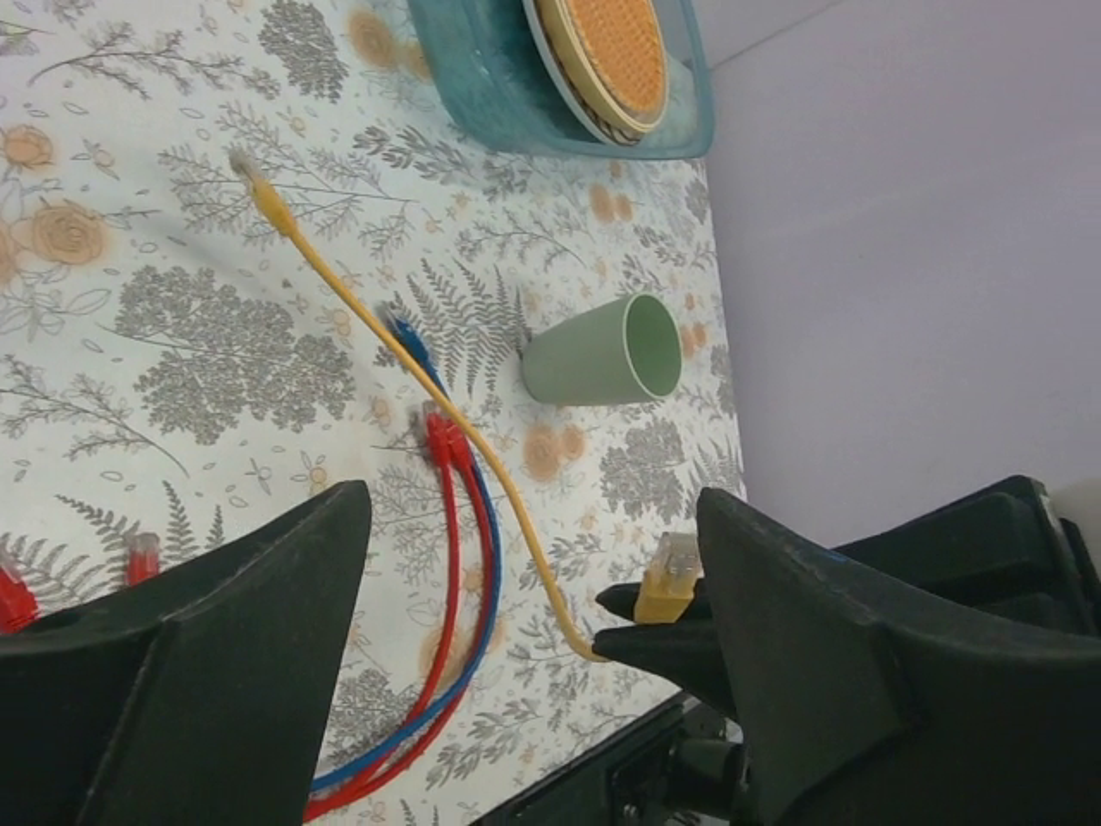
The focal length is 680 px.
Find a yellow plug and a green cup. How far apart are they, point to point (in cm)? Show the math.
Yellow plug: at (666, 592), depth: about 19.1 cm
Green cup: at (613, 353), depth: about 45.1 cm
Difference in the image plane: about 9.4 cm
Depth difference = 45.1 - 19.1 = 26.0 cm
Total distance = sqrt(difference in the image plane^2 + depth difference^2) = sqrt(9.4^2 + 26.0^2) = 27.6 cm
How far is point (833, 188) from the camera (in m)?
0.79
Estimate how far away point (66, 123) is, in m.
0.30
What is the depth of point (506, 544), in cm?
48.8
